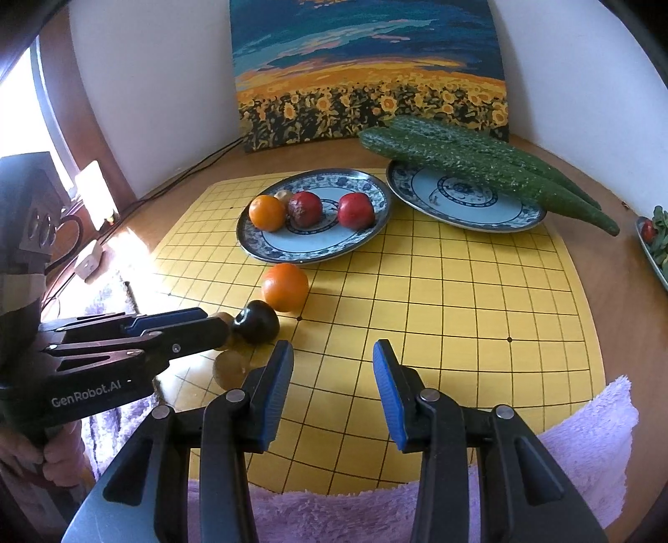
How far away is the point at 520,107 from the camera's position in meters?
0.30

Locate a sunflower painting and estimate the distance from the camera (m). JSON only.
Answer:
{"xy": [372, 71], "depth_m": 0.312}

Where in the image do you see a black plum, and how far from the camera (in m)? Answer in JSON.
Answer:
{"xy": [256, 322], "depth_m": 0.147}

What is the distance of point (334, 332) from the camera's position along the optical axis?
6.23 inches

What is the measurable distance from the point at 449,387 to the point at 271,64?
0.52 metres

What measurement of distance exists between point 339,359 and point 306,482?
75mm

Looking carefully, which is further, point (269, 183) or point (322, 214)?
point (269, 183)

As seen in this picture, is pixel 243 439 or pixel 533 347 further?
pixel 533 347

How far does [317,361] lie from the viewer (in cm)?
14.8

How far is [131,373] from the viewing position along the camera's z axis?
0.06 metres

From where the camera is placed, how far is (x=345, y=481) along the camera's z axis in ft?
0.33

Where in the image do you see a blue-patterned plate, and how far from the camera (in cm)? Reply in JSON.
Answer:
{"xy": [359, 242], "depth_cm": 18.4}

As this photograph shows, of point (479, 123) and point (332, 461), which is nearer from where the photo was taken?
point (332, 461)

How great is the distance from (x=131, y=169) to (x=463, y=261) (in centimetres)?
63.2

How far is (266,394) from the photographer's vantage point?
7.8 centimetres

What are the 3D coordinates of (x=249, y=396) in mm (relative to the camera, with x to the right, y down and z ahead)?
(-28, 38, 76)

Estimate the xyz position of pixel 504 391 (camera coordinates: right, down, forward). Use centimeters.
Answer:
(9.6, 6.3, 11.3)

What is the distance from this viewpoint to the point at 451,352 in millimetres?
136

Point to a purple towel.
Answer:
(585, 439)

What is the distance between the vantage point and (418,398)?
75mm

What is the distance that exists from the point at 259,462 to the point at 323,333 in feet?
0.29
